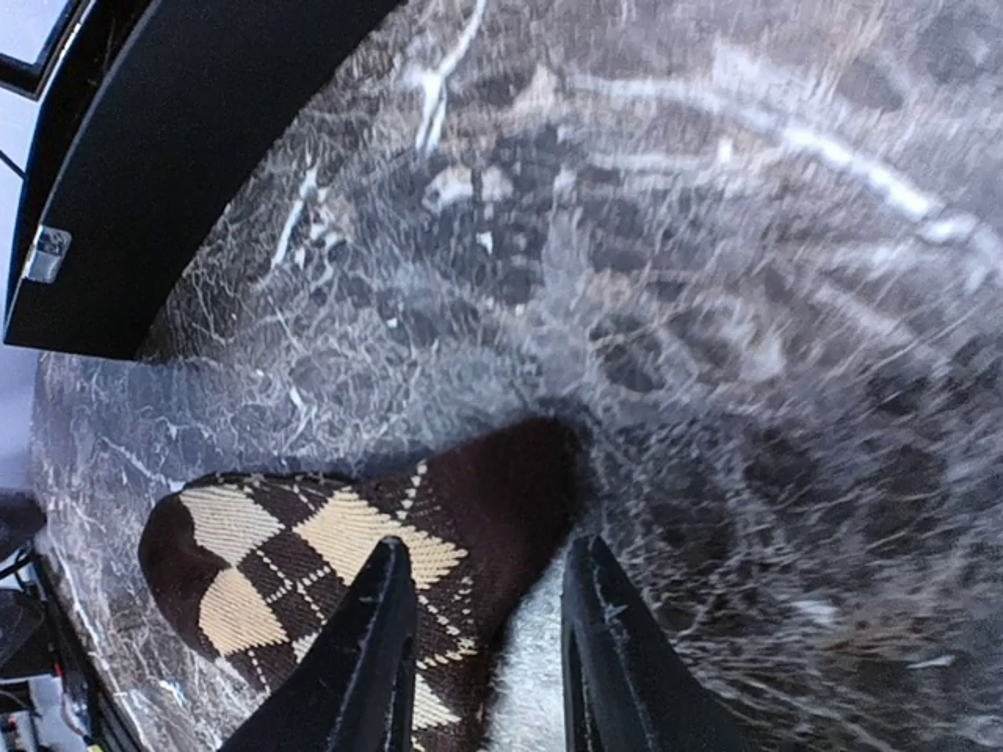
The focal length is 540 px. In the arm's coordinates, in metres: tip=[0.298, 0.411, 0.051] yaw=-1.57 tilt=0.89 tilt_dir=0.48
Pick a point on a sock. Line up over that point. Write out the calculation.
Sock: at (248, 556)
Spot straight below the gripper: (580, 537)
Error right in the image ≈ -0.107 m
Error up in the image ≈ -0.017 m
Image right, in the arm's axes = (cos(yaw), sin(yaw)) = (cos(-1.57), sin(-1.57)) = (0.001, -1.000)
Image up, in the arm's axes = (-sin(yaw), cos(yaw)) = (1.000, 0.001)
Move = error right × image right + error up × image up = -0.107 × (0.001, -1.000) + (-0.017) × (1.000, 0.001) = (-0.017, 0.107) m
Target = tip + move = (0.298, 0.411) + (-0.017, 0.107) = (0.281, 0.518) m
Length of the move = √((-0.017)² + 0.107²) = 0.108 m
Lined up before moving (within 0.02 m)? 0.108 ≥ 0.02, so no
